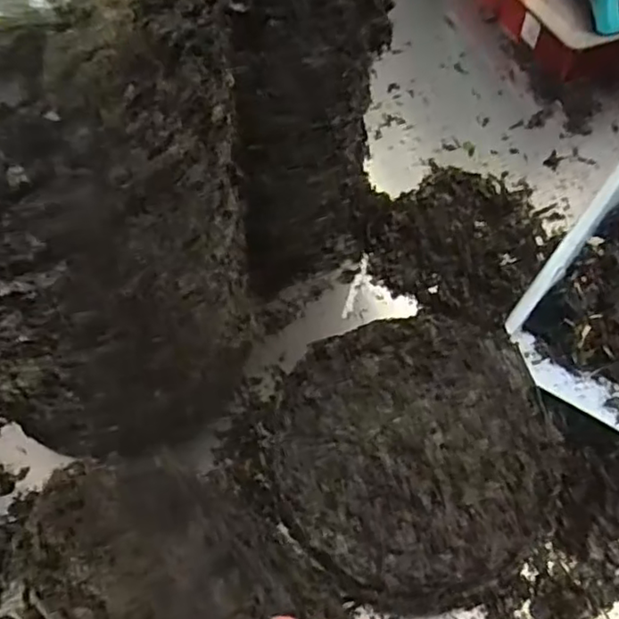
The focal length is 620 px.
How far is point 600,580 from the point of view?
43.7 cm

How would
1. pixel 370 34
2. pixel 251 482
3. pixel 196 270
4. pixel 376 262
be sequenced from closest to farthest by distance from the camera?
pixel 196 270 → pixel 370 34 → pixel 251 482 → pixel 376 262

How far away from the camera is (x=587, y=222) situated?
1.717 feet

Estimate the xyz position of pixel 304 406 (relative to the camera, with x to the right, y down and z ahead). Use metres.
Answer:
(-0.002, 0.071, 0.455)

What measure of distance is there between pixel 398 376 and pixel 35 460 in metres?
0.30

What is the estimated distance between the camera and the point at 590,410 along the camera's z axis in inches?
19.07

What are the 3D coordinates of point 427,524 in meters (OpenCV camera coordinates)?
(0.078, 0.142, 0.396)

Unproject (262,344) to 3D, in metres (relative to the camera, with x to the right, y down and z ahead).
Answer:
(-0.041, 0.034, 0.581)

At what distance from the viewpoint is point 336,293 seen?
59.5cm

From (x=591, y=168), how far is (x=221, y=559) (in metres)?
0.59

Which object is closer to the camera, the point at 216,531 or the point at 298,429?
the point at 216,531

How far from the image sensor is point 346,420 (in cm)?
44.4

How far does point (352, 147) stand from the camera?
540mm

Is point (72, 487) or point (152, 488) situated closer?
point (72, 487)

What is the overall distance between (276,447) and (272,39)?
0.27m

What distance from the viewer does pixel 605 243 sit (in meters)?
0.53

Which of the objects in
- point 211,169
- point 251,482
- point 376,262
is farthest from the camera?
point 376,262

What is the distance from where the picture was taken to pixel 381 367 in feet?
1.52

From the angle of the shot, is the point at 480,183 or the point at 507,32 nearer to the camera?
the point at 480,183

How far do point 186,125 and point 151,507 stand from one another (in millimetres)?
181

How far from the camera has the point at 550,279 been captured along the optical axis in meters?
0.52

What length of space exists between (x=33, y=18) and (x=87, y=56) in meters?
0.02

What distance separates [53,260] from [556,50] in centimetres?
70.2
